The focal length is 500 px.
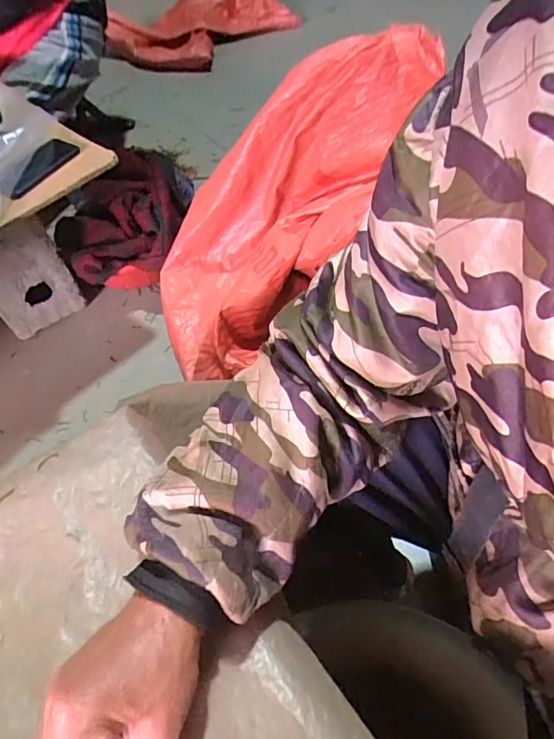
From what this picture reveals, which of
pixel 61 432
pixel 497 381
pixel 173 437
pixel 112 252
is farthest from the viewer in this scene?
pixel 112 252

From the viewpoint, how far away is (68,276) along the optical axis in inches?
48.83

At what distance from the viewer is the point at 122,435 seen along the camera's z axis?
18.97 inches

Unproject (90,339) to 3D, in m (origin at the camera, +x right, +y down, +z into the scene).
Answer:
(-0.477, -0.078, 1.291)

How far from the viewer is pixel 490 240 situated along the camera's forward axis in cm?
24.5

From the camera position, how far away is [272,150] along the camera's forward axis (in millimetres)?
751

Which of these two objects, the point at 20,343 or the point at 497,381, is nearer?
the point at 497,381

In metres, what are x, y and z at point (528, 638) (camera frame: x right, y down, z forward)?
(0.163, 0.175, 0.327)

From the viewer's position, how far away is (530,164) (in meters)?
0.208

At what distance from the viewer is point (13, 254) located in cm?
109.2

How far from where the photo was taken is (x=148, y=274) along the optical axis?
1239mm

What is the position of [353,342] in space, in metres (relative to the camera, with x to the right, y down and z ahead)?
(0.054, -0.019, 0.355)

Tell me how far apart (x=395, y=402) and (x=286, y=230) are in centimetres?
42.4

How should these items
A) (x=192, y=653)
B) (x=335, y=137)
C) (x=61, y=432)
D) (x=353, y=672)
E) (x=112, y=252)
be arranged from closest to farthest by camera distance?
(x=192, y=653) → (x=335, y=137) → (x=353, y=672) → (x=61, y=432) → (x=112, y=252)

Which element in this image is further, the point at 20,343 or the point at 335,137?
the point at 20,343

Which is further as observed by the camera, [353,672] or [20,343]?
[20,343]

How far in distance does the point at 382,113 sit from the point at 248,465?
53.7 cm

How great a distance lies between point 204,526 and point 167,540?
0.027m

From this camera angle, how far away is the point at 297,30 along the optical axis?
153.7 centimetres

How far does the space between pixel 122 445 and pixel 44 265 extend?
865mm

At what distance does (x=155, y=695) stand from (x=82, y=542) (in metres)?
0.165

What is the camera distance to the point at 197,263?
2.850 ft

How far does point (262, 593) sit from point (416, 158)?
30.0 centimetres
